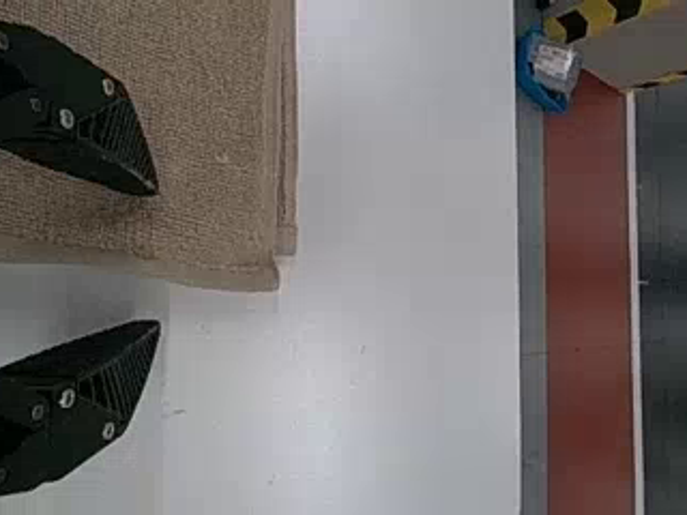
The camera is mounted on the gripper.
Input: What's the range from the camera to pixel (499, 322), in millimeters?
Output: The camera is 363 mm from pixel (499, 322).
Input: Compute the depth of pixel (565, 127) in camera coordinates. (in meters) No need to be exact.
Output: Pixel (565, 127) sits about 2.15 m away.
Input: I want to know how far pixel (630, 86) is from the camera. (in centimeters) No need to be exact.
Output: I'd say 245 cm.
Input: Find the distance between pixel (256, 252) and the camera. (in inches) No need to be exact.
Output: 9 in from the camera.
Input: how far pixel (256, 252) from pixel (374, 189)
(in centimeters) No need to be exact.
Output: I'd say 10 cm.
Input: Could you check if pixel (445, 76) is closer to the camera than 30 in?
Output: yes
